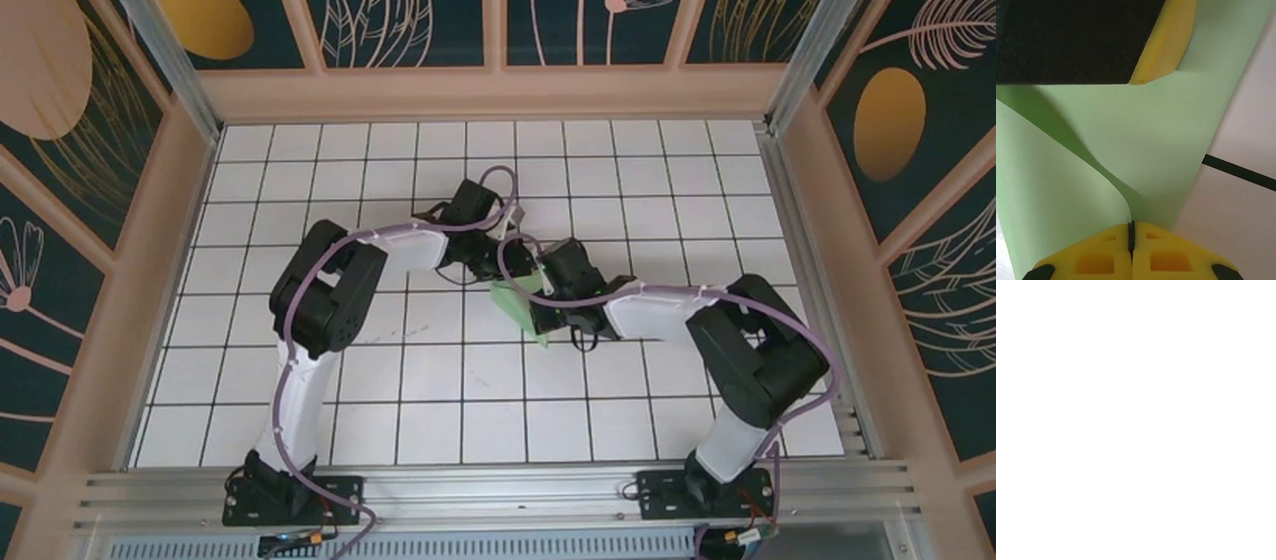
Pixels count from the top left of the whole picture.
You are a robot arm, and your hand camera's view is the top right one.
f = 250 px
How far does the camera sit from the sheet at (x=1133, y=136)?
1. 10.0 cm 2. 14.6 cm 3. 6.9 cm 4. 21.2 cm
1.

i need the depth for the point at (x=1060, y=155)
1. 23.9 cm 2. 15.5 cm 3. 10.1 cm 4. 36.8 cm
3.

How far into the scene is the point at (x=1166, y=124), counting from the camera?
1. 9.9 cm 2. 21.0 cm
1.

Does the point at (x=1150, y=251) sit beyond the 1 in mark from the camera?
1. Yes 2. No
1.

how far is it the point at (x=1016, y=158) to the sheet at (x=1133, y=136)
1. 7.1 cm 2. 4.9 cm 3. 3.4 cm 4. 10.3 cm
2.

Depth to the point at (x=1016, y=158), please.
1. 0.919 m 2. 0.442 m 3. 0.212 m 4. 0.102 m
4.

